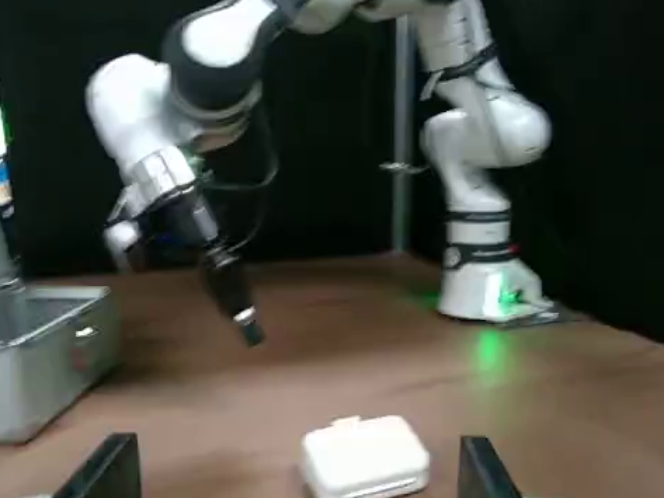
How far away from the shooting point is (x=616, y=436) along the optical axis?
0.61 metres

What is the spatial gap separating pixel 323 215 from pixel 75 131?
689 millimetres

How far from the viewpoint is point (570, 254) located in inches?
41.07

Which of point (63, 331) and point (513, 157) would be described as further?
point (513, 157)

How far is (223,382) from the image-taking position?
30.12 inches

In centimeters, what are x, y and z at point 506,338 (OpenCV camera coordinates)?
(30.0, 15.5, 93.5)

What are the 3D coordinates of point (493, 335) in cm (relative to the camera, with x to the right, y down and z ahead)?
(28.1, 15.2, 94.4)

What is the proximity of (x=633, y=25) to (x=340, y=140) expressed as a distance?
83.6cm

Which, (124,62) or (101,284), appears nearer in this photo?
(124,62)

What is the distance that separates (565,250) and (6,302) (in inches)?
38.10

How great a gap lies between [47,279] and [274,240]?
1.965 ft

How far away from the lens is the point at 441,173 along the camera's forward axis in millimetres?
1045

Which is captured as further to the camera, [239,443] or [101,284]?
[101,284]

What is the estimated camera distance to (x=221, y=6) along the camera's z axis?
23.56 inches

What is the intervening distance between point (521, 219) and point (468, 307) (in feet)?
0.77

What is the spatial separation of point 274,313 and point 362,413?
1.456ft

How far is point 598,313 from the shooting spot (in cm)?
100.1

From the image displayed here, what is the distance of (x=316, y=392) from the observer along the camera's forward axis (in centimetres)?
73.2

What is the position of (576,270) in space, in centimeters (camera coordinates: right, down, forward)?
(46.6, 4.0, 103.5)

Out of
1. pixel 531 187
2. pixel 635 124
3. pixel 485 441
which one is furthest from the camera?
pixel 531 187

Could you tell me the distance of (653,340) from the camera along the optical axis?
91.2 cm

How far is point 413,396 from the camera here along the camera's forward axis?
71.6cm

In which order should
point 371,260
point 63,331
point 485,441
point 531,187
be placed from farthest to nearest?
point 371,260
point 531,187
point 63,331
point 485,441
